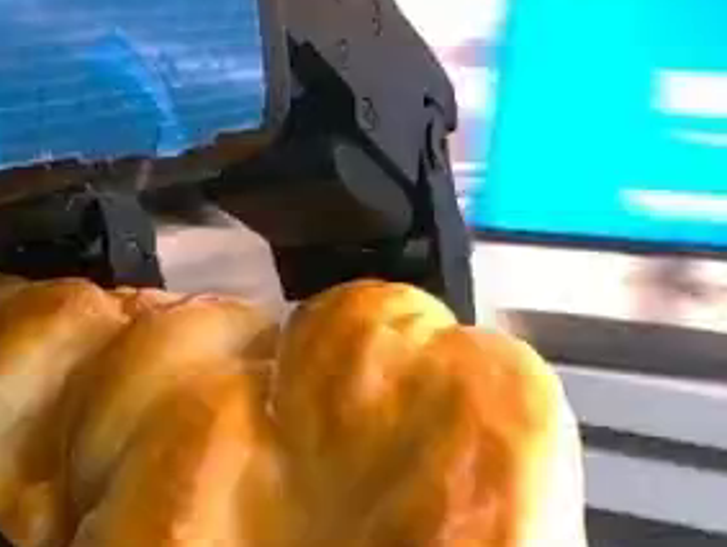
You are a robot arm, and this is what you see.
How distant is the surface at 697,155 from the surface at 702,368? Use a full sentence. The real-world distance between the surface at 702,368 and the surface at 697,155 is approximately 26 cm.
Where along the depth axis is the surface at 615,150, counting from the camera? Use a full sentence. The estimated depth of the surface at 615,150 from the camera is 120 cm.
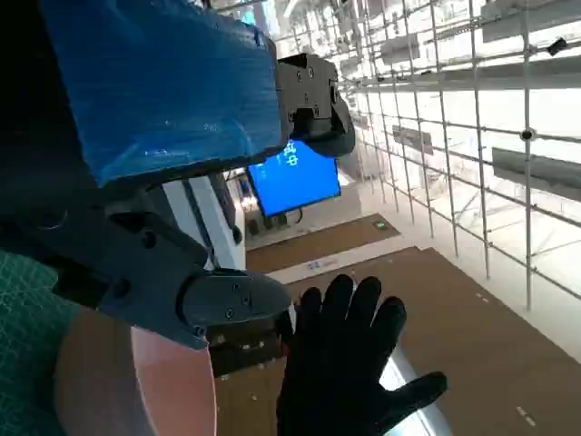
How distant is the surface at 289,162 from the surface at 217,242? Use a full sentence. The real-world distance between the surface at 217,242 and the surface at 289,162 is approximately 44 cm.
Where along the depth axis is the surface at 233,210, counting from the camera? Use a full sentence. The estimated depth of the surface at 233,210 from the camera is 143 cm.
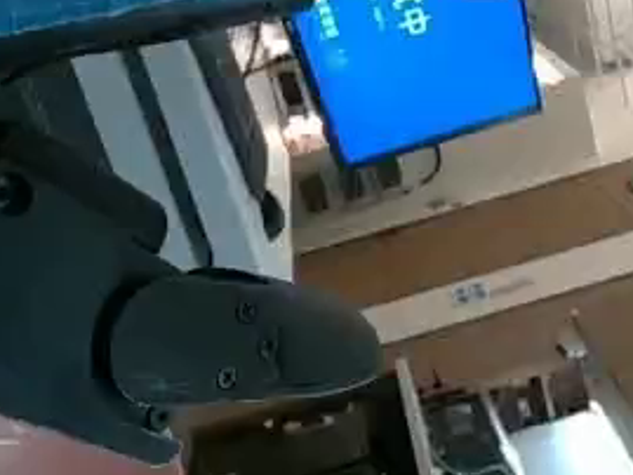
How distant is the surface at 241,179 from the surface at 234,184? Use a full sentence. The real-world distance between the surface at 234,184 and the surface at 241,179 is approximately 5 cm.
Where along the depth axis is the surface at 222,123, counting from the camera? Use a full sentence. The estimated depth of the surface at 222,123 from the camera is 125 cm.
